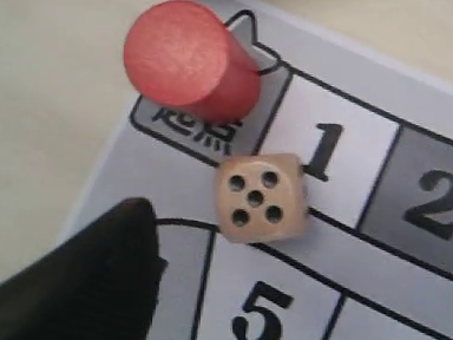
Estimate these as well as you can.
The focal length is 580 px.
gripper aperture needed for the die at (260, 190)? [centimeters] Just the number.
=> 3.0
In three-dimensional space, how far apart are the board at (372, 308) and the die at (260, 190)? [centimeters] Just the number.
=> 6.4
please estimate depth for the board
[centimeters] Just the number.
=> 21.4
